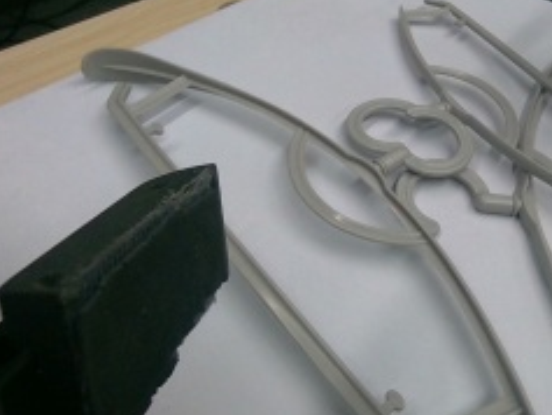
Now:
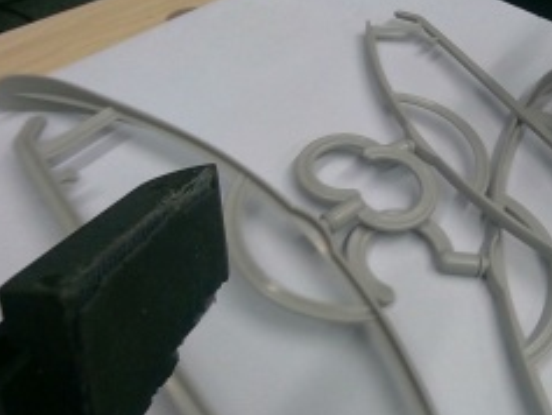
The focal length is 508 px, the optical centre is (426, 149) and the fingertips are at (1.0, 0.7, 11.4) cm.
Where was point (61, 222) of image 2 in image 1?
[156, 166]
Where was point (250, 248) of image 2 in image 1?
[315, 187]
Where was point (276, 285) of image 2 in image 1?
[340, 216]
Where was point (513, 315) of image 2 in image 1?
[546, 245]
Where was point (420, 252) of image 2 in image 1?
[460, 195]
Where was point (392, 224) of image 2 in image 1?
[435, 170]
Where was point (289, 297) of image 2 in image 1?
[353, 225]
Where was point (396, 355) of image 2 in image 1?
[447, 272]
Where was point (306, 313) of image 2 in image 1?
[368, 237]
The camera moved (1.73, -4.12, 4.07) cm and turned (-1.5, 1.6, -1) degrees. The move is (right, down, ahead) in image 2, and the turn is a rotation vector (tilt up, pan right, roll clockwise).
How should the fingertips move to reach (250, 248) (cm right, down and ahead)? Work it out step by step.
Match in image 1: (315, 187)
Lens distortion: small
Without the rotation = (315, 187) rotated by (1.5, -1.6, 1) degrees = (300, 172)
Disparity in y = 172 - 248 = -76 px
Pixels from centre = 172 - 149 = 23 px
Depth = (focal length × move down - pixels from centre × move ahead) / disparity = (508 × (-4.12) - 23 × 4.07) / (-76) = (-2092.96 - 93.61) / (-76) = -2186.57 / (-76) = 28.8 cm
Right of the camera = (x - centre x) × depth / focal length = (250 - 426) × 28.8 / 508 = -10.0 cm
Down from the camera = (y - centre y) × depth / focal length = (248 - 149) × 28.8 / 508 = 5.6 cm
From the fingertips = (right, down, depth) - fingertips = (-10.0, 5.6, 28.8) - (1.0, 0.7, 11.4) = (-11.0, 4.9, 17.4) cm
Between the fingers? no
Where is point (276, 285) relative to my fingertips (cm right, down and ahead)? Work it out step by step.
Match in image 1: (340, 216)
Lens distortion: small
Without the rotation = (340, 216) rotated by (1.5, -1.6, 1) degrees = (325, 201)
Disparity in y = 201 - 285 = -84 px
Pixels from centre = 201 - 149 = 52 px
Depth = (focal length × move down - pixels from centre × move ahead) / disparity = (508 × (-4.12) - 52 × 4.07) / (-84) = (-2092.96 - 211.64) / (-84) = -2304.6 / (-84) = 27.4 cm
Right of the camera = (x - centre x) × depth / focal length = (276 - 426) × 27.4 / 508 = -8.1 cm
Down from the camera = (y - centre y) × depth / focal length = (285 - 149) × 27.4 / 508 = 7.3 cm
From the fingertips = (right, down, depth) - fingertips = (-8.1, 7.3, 27.4) - (1.0, 0.7, 11.4) = (-9.1, 6.6, 16.0) cm
Between the fingers? no
